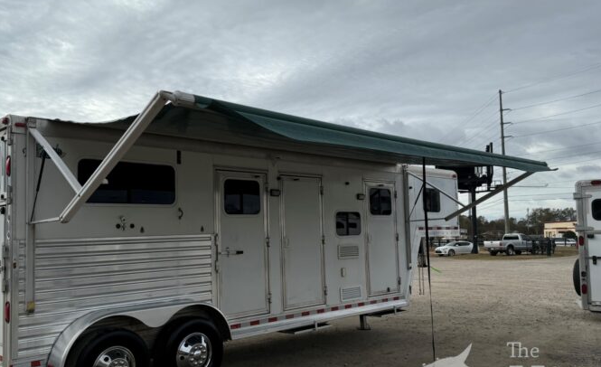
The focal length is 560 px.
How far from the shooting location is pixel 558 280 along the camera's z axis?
60.3 ft

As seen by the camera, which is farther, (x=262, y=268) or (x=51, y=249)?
(x=262, y=268)

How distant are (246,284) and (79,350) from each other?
2.16 m

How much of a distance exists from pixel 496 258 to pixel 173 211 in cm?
2978

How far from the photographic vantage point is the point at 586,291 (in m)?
10.4

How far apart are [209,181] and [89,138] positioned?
147 centimetres

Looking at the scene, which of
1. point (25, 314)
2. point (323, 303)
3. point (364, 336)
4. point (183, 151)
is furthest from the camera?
point (364, 336)

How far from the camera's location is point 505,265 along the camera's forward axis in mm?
26768

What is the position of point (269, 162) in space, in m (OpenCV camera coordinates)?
(-0.40, -0.27, 7.11)

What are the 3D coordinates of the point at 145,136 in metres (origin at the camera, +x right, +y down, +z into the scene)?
(-1.63, -0.50, 5.78)

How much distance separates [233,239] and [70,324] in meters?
2.11

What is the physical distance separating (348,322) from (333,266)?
123 inches

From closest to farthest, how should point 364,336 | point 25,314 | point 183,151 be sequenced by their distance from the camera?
point 25,314 → point 183,151 → point 364,336

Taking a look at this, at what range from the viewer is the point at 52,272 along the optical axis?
503 centimetres

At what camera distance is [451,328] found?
9.64 meters

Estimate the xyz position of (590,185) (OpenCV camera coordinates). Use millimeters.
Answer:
(5412, 45, 10634)

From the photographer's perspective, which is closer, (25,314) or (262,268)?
(25,314)

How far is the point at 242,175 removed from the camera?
6.77 meters

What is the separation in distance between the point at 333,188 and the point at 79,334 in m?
4.13

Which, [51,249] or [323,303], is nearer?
[51,249]

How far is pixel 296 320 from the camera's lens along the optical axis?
7.12 m

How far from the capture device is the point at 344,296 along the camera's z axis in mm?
7882

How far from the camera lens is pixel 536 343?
27.8 ft
